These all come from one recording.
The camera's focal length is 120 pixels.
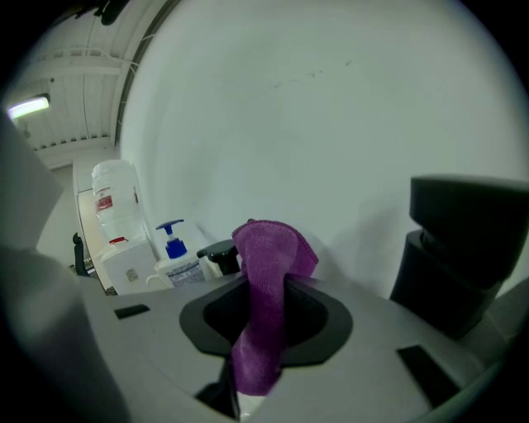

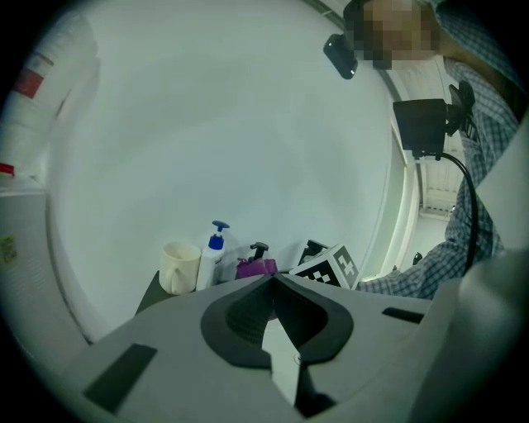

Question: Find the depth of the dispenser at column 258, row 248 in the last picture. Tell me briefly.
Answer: I'd estimate 0.322 meters.

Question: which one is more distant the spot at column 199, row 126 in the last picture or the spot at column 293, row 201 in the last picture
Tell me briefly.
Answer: The spot at column 293, row 201 in the last picture sits farther back.

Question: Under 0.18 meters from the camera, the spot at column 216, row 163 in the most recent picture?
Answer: No

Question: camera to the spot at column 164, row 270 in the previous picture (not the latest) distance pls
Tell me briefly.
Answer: Roughly 0.152 meters from the viewpoint.

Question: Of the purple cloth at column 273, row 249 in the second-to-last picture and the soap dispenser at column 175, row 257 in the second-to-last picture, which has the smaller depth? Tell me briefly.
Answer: The purple cloth is closest.

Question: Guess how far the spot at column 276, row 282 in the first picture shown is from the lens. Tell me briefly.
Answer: Roughly 0.083 meters from the viewpoint.

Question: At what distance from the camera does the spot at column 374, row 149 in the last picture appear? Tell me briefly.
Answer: Its depth is about 0.582 meters.

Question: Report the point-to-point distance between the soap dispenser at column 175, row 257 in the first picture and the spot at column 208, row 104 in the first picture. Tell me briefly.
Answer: Looks like 0.231 meters.

